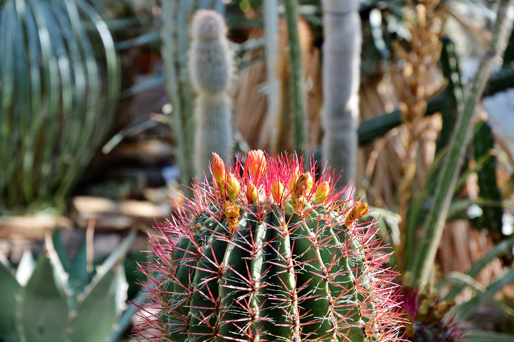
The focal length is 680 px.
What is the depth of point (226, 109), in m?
1.213
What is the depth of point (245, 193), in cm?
80.8
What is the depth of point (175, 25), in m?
1.393
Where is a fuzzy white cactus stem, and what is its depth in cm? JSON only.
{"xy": [211, 88], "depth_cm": 119.9}
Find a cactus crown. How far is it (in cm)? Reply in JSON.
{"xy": [269, 262], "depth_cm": 76.6}
